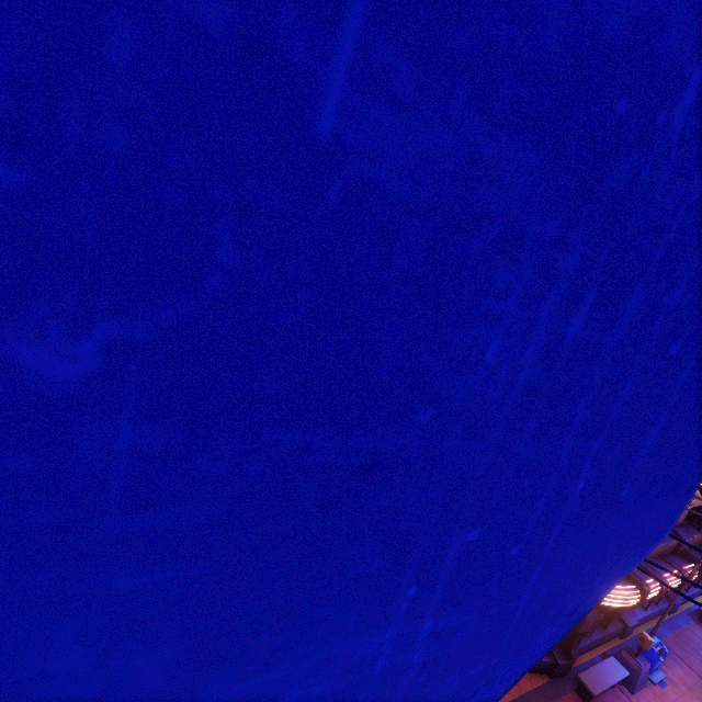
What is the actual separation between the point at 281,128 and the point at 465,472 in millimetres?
946

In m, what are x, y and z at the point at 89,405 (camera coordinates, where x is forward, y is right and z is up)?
(0.54, -0.40, -0.08)

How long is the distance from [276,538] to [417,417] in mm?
426

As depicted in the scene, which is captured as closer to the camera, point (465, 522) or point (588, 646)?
point (465, 522)

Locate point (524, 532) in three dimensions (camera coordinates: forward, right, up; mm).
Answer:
(1303, 645, -674)

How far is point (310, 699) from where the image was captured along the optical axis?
3.58ft

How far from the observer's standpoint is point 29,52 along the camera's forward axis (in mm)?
392

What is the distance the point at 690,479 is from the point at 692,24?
2113mm

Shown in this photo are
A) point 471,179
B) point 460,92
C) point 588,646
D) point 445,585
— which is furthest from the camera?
point 588,646

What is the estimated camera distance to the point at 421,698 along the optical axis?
4.69 ft

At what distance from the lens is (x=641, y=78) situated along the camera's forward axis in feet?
2.55

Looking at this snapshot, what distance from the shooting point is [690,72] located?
83 centimetres

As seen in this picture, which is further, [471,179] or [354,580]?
[354,580]

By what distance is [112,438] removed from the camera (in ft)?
1.88

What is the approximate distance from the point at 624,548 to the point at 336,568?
1805 mm

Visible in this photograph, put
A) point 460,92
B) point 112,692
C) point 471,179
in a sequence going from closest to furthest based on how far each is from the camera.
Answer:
point 460,92 → point 471,179 → point 112,692

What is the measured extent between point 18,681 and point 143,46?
1077mm

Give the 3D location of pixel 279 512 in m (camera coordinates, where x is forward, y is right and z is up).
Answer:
(0.78, -0.16, -0.36)

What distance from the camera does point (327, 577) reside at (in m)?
0.92

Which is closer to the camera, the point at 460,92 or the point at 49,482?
the point at 49,482

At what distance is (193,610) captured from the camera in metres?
0.77

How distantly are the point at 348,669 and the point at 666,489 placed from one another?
1.79m

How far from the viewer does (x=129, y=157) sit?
1.51 feet
